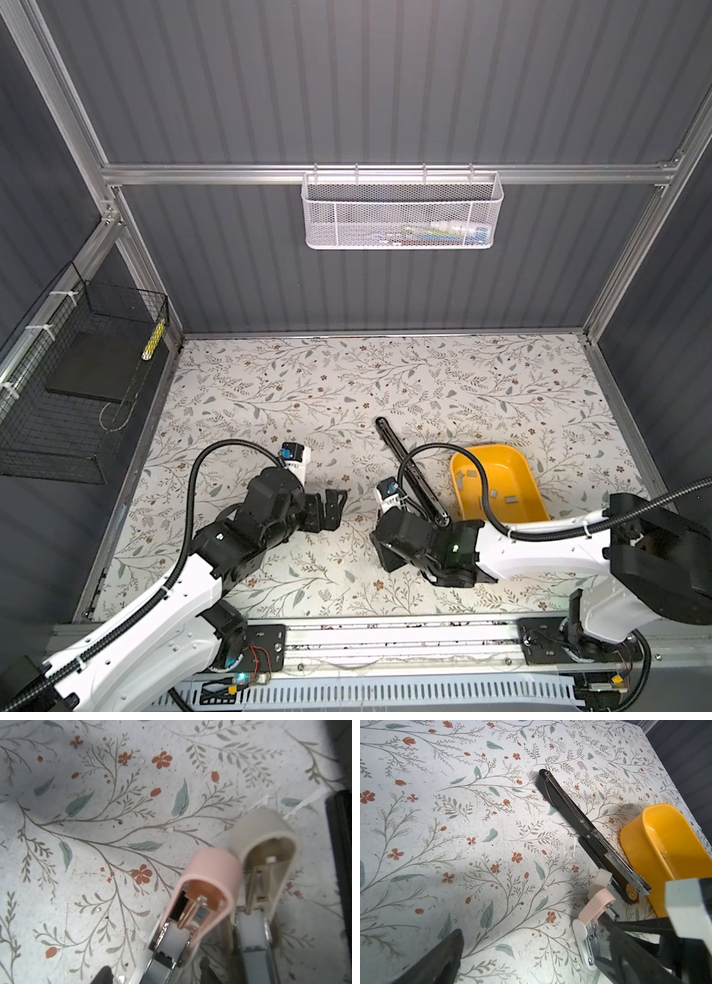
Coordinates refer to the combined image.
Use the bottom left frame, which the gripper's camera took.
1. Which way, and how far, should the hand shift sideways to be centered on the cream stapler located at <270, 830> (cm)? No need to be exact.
right by 4 cm
